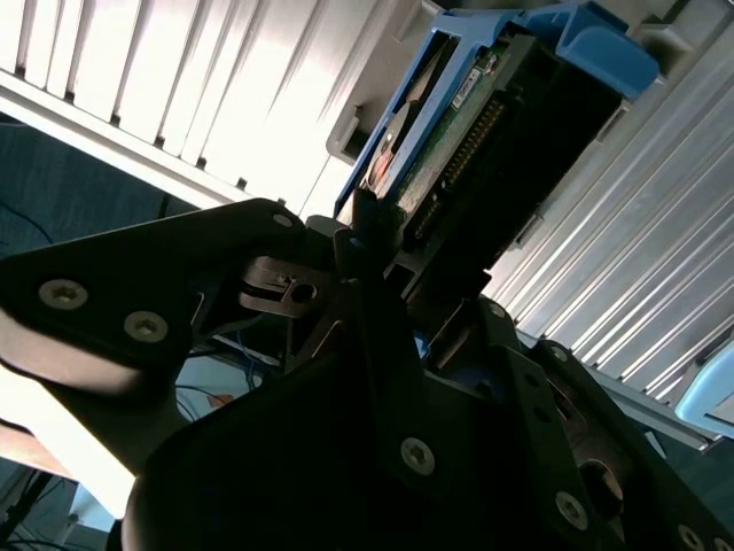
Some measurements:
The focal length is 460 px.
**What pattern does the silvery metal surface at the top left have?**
It has long, straight parallel grooves running across it.

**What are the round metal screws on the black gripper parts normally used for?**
Fastening parts together

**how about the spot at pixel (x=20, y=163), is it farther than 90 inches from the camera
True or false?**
False

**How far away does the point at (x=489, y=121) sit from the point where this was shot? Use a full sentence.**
From the viewpoint of this photo, the point at (x=489, y=121) is 4.2 inches away.

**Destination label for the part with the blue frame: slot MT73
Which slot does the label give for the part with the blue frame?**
MT73

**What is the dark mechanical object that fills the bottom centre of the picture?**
A robot gripper

